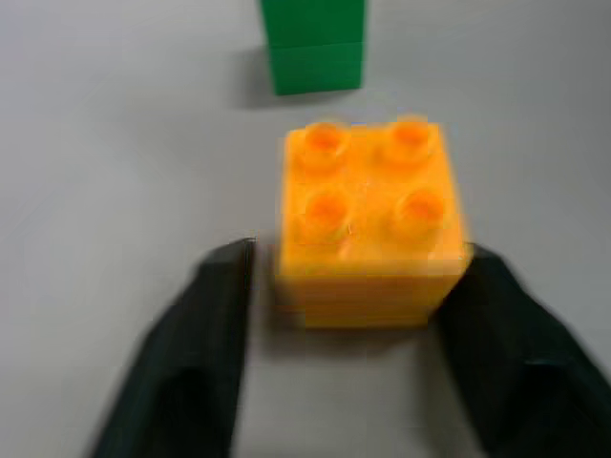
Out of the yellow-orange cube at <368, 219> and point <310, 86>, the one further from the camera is point <310, 86>.
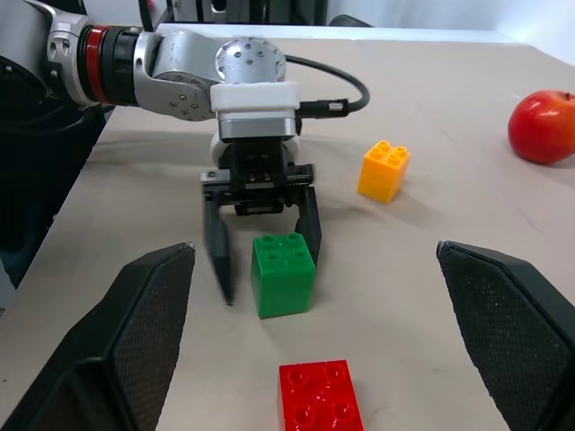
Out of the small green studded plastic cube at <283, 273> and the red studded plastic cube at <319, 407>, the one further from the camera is the small green studded plastic cube.
